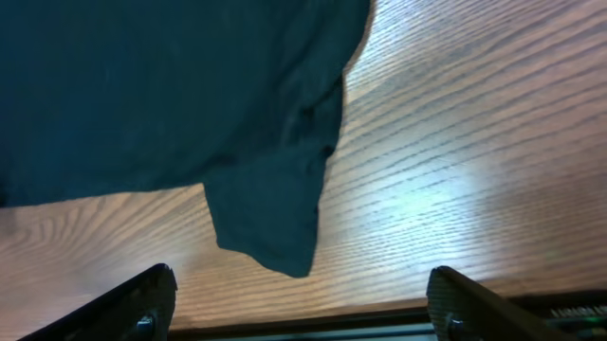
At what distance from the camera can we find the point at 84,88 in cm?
29.5

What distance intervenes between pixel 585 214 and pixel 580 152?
4.8 centimetres

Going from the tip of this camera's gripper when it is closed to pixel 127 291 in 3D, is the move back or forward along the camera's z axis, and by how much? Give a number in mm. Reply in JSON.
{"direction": "back", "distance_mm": 23}

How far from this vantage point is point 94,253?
0.40 metres

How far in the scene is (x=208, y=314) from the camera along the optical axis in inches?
15.05

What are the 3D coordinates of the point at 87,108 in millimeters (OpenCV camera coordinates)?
(-213, -61, 304)

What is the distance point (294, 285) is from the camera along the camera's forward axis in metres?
0.32

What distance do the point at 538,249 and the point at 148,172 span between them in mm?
351

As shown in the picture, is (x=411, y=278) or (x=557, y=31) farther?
(x=411, y=278)

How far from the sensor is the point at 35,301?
50.3 centimetres

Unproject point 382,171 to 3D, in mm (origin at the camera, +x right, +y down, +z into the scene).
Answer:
(65, 2, 244)

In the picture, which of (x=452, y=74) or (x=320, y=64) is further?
(x=320, y=64)

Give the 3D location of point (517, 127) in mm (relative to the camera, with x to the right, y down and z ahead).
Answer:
(145, -28, 204)

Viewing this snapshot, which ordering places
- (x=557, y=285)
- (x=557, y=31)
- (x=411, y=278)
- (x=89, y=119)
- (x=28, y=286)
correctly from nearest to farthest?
(x=557, y=31), (x=557, y=285), (x=411, y=278), (x=89, y=119), (x=28, y=286)

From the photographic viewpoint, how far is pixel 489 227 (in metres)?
0.23

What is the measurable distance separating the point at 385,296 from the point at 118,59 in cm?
32.8

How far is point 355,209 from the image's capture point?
0.866 feet

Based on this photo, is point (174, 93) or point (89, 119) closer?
point (174, 93)

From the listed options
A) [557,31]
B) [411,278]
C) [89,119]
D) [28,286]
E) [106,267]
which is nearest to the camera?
[557,31]

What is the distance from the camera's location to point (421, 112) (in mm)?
217

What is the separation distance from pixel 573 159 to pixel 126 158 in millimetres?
377

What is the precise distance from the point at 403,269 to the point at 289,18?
227mm

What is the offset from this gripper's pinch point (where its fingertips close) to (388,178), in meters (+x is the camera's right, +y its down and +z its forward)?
(0.070, -0.027, 0.150)

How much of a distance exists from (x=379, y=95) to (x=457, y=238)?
0.432ft

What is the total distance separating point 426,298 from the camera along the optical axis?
266mm

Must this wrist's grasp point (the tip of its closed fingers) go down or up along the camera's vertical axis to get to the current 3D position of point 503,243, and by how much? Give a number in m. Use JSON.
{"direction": "down", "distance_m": 0.023}

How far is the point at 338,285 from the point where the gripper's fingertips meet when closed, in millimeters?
225
